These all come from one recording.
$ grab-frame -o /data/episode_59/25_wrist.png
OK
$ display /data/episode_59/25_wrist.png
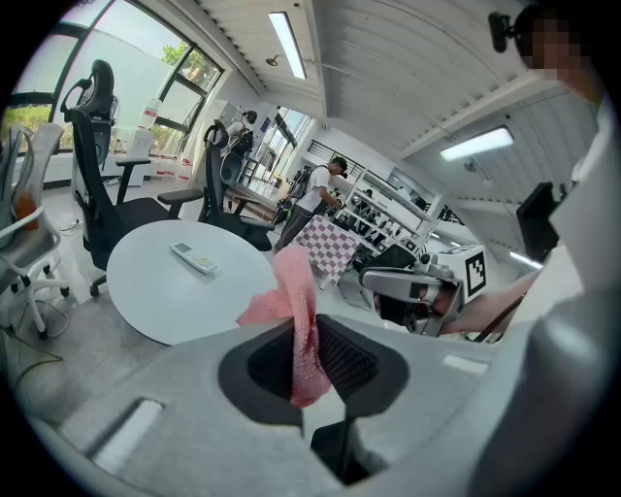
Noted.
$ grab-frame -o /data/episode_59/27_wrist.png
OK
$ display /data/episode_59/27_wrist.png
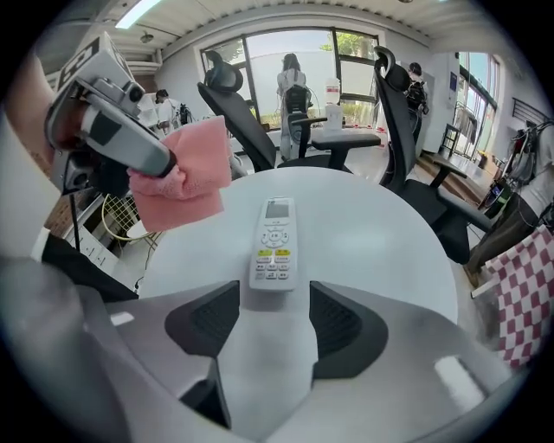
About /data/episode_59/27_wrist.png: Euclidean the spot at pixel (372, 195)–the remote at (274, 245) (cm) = 21.3
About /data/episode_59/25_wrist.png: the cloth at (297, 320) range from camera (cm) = 9.7
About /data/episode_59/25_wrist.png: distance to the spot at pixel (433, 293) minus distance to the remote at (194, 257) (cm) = -18.0
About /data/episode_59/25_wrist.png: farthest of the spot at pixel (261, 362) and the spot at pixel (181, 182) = spot at pixel (181, 182)
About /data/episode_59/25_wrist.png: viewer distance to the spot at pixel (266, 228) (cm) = 93.4
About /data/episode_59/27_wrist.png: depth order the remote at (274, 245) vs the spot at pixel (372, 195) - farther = spot at pixel (372, 195)
